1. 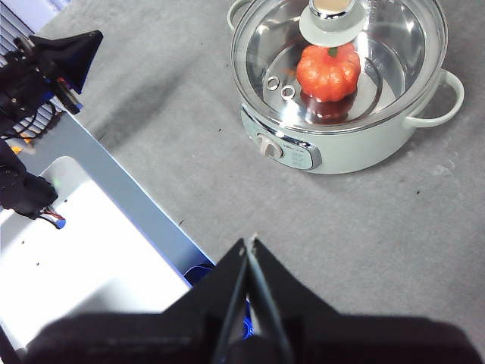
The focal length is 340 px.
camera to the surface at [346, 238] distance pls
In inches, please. 17.7 inches
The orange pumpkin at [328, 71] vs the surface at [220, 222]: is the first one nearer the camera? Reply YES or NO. YES
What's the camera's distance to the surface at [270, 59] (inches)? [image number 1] 19.6 inches
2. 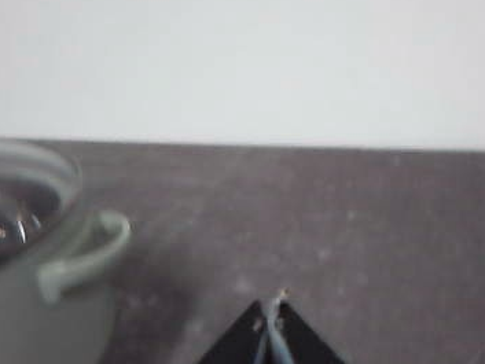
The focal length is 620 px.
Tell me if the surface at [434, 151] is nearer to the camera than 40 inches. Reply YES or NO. YES
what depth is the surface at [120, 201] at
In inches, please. 28.1 inches
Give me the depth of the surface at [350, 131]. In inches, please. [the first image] 14.0 inches
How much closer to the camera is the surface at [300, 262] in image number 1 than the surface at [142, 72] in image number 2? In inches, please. 15.8 inches
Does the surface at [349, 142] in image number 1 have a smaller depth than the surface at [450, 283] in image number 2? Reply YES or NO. YES
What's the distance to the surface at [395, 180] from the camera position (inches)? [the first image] 18.1 inches
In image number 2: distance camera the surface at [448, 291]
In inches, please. 19.6 inches
